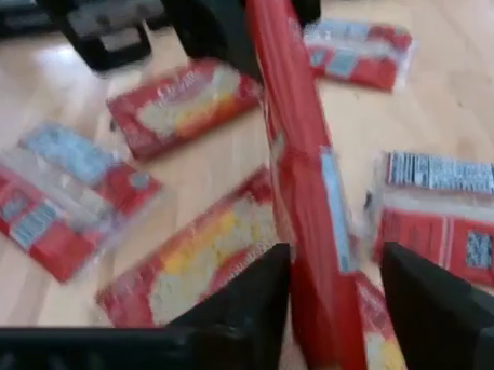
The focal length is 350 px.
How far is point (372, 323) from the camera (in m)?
0.216
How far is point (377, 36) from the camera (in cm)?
39.4
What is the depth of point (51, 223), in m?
0.272
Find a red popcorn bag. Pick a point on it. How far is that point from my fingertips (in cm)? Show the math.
Where the fingertips would meet: pixel (333, 256), depth ≈ 10.9 cm
Red popcorn bag: pixel (54, 192), depth ≈ 28.7 cm
Ahead = object depth - fingertip depth = 28.7 - 10.9 = 17.8 cm
Right of the fingertips ≈ -21.3 cm
Down from the fingertips ≈ -2.2 cm
Straight-line distance = sqrt(ahead^2 + right^2 + down^2) = sqrt(17.8^2 + (-21.3)^2 + (-2.2)^2) = 27.8 cm
